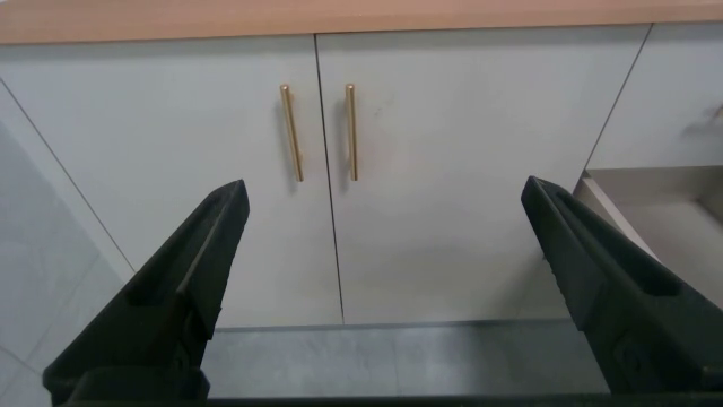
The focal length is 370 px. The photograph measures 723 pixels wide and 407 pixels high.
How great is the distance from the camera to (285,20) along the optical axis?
42.1 centimetres

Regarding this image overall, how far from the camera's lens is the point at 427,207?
643mm

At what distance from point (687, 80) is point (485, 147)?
11.09 inches

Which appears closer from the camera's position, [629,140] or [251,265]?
[629,140]

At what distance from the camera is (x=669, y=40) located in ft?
1.507

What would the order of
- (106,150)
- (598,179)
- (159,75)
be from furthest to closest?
(598,179)
(106,150)
(159,75)

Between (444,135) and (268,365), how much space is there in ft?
2.411

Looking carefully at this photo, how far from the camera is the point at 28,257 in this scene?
56.1 centimetres

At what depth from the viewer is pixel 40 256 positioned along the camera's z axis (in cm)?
58.1

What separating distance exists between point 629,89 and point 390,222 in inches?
16.05

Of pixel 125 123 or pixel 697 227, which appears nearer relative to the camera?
pixel 125 123

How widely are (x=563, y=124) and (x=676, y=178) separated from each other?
40.3cm

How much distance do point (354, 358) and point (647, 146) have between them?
2.533 ft

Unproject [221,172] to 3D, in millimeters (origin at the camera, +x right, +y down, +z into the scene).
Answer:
(-209, -55, 576)

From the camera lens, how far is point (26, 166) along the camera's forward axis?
0.554 meters

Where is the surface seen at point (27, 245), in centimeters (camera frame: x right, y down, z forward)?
(-50.2, 5.9, 56.1)

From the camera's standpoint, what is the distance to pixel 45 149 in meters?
0.541

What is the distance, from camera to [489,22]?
1.402 feet

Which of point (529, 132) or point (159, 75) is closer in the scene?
point (159, 75)

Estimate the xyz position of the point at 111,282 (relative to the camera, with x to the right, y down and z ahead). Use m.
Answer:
(-0.487, 0.149, 0.731)

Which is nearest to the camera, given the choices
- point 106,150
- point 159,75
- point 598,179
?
point 159,75

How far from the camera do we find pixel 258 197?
61.2cm
